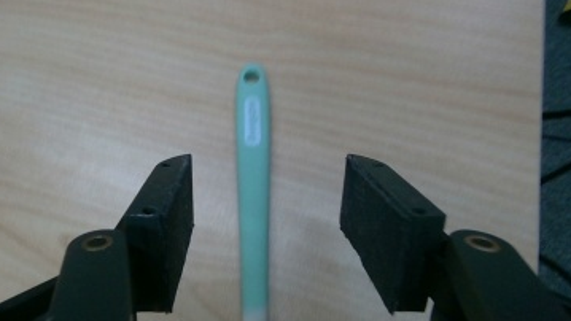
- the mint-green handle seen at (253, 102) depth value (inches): 6
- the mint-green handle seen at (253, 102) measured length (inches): 4
